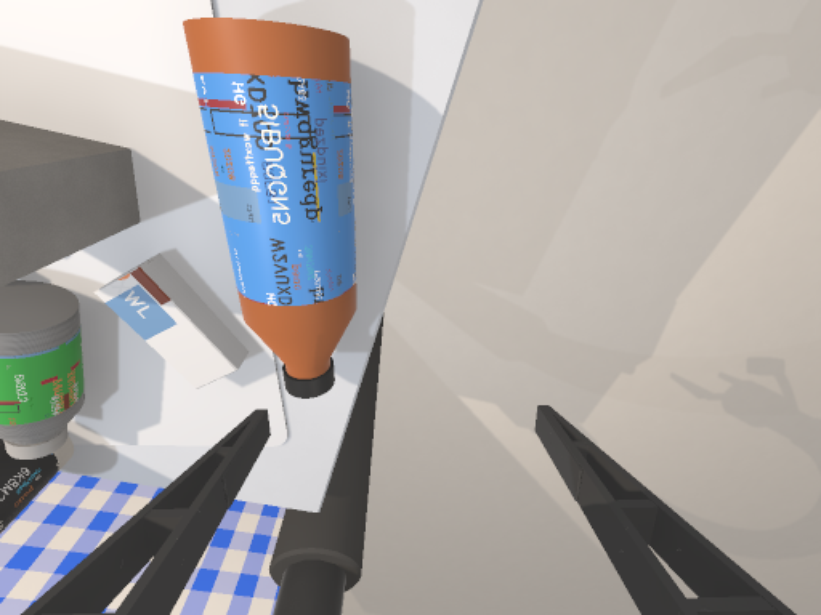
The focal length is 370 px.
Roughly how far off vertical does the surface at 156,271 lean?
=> 1 degree.
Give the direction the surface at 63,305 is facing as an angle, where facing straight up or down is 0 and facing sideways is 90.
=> 90 degrees.
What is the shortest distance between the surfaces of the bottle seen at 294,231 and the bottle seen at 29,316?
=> 10 cm.
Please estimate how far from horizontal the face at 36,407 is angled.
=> 45 degrees.
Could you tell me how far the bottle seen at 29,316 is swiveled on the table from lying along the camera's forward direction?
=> 23 degrees.
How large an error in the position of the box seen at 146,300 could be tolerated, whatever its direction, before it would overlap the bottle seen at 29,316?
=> 2 cm.
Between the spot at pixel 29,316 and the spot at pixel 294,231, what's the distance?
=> 17 cm.
